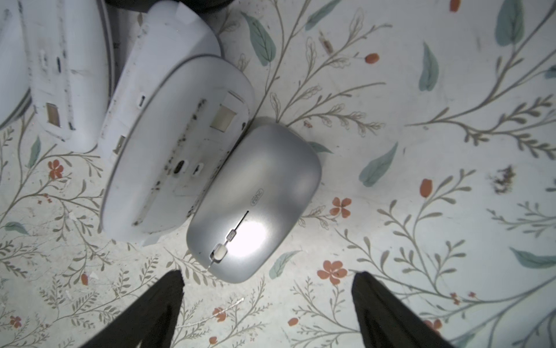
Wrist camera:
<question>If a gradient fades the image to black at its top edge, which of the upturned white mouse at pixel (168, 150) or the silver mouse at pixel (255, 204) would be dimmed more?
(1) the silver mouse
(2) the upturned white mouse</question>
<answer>2</answer>
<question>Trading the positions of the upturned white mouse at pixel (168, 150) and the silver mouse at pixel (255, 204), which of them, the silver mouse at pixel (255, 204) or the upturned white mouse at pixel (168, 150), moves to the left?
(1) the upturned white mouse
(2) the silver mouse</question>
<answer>2</answer>
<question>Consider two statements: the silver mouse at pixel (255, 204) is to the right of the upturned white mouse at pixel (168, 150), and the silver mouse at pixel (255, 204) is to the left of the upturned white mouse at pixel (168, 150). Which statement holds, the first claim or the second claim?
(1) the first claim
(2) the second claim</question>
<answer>1</answer>
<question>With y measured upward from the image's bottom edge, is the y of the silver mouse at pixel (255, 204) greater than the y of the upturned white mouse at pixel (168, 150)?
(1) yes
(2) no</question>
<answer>2</answer>
